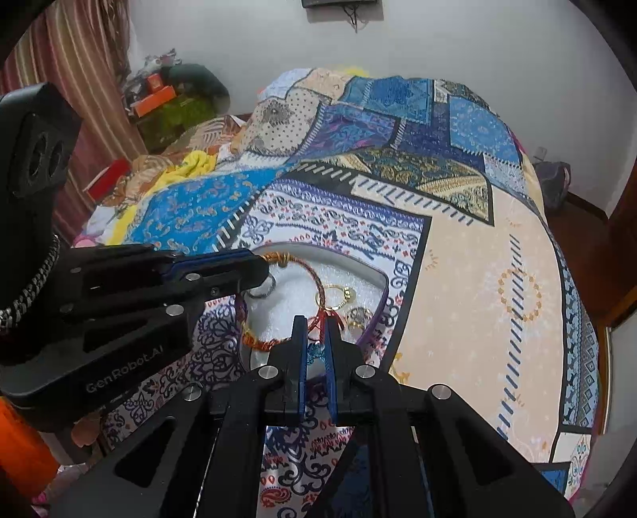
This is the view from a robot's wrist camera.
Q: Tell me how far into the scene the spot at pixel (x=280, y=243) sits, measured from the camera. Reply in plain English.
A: The estimated depth of the spot at pixel (x=280, y=243) from the camera is 17.4 cm.
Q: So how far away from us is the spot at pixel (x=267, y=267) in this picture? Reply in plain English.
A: The camera sees the spot at pixel (x=267, y=267) at a depth of 14.2 cm.
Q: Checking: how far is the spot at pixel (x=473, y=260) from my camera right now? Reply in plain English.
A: From the lens, the spot at pixel (x=473, y=260) is about 18.7 cm away.
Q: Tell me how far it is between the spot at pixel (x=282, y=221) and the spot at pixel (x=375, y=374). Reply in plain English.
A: The distance of the spot at pixel (x=282, y=221) from the spot at pixel (x=375, y=374) is about 18.5 cm.
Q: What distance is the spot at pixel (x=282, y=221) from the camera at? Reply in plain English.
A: The spot at pixel (x=282, y=221) is at a depth of 23.5 cm.
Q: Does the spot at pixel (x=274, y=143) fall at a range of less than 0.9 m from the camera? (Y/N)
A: Y
